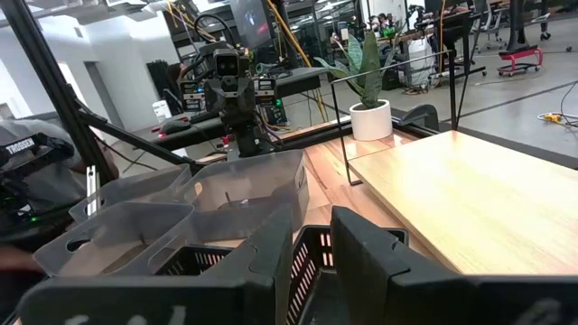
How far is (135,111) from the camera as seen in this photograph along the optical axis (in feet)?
12.938

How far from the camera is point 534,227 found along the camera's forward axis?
281 millimetres

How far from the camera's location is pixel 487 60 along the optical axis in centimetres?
370.2

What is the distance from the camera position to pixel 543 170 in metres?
0.361

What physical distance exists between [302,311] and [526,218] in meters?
0.246

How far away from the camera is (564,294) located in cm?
3.6

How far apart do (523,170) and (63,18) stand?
4.672 meters

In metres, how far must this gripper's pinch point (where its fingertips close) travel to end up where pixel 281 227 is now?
0.029

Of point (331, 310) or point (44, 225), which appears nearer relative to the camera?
point (331, 310)

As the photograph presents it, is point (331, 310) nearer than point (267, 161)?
Yes

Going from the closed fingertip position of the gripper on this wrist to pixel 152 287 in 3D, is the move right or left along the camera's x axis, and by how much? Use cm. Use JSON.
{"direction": "left", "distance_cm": 2.7}

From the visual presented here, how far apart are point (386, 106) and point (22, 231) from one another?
920 millimetres

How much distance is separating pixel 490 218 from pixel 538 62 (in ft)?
14.657

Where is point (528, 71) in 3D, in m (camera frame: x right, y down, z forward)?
(2.868, -1.099, 3.463)

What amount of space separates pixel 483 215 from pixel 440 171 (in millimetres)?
118

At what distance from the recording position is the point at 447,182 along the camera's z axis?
39.2cm

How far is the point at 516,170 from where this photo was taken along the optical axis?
0.376m

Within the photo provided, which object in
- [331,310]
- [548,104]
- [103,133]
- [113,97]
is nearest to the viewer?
[331,310]

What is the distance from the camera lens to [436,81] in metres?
3.689

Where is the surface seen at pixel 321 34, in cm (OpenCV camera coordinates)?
(39.9, -158.0, 357.9)

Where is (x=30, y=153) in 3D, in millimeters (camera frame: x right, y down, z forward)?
(-664, -28, 746)

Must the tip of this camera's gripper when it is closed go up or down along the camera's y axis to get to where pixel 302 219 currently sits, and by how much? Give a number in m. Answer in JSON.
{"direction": "down", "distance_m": 0.065}

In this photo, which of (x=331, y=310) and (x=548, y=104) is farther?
(x=548, y=104)

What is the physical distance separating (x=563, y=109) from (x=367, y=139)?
2614mm

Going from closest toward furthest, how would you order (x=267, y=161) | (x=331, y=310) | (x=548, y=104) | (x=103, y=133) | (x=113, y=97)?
(x=331, y=310), (x=267, y=161), (x=103, y=133), (x=548, y=104), (x=113, y=97)

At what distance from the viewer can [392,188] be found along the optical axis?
0.404 meters

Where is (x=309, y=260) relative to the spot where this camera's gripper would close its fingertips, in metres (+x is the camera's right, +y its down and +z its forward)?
(0.013, 0.093, 0.229)
